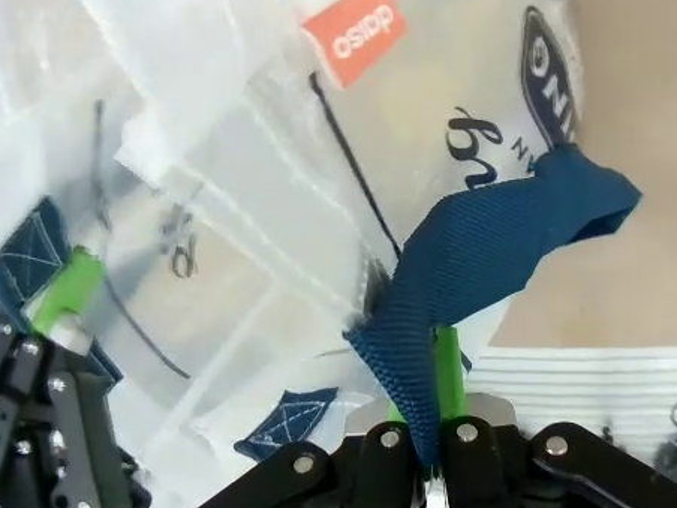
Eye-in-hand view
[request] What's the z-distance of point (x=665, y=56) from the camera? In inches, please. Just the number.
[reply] 10.8
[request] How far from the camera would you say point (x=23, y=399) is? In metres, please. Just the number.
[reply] 0.174
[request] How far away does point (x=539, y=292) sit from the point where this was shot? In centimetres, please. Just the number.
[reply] 44.6
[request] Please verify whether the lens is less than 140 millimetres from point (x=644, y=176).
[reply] no
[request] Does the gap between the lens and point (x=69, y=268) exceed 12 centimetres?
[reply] yes
